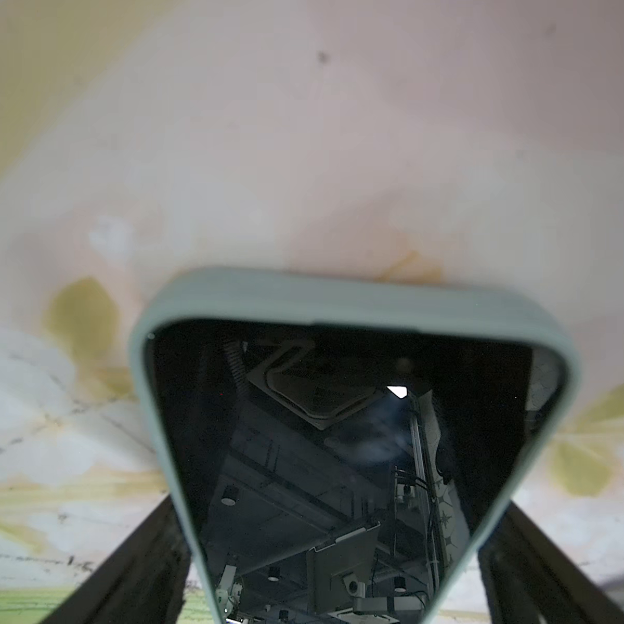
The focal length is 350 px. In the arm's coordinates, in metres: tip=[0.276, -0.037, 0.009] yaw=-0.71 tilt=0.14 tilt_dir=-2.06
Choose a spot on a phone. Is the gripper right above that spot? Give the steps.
Phone: pixel (355, 410)
Going straight down, the gripper lands at: (334, 501)
Offset right in the picture ≈ 0.004 m
Offset up in the picture ≈ 0.040 m
Picture right, in the arm's axes = (cos(yaw), sin(yaw)) = (cos(-0.71), sin(-0.71)) = (0.758, -0.652)
Picture up, in the arm's axes = (-sin(yaw), cos(yaw)) = (0.652, 0.758)
Move = offset right × picture right + offset up × picture up = 0.004 × (0.758, -0.652) + 0.040 × (0.652, 0.758) = (0.029, 0.028) m
Target = tip + move = (0.276, -0.037) + (0.029, 0.028) = (0.305, -0.009) m
Distance to move = √(0.029² + 0.028²) = 0.040 m
Lined up (within 0.02 m)? 0.040 ≥ 0.02, so no
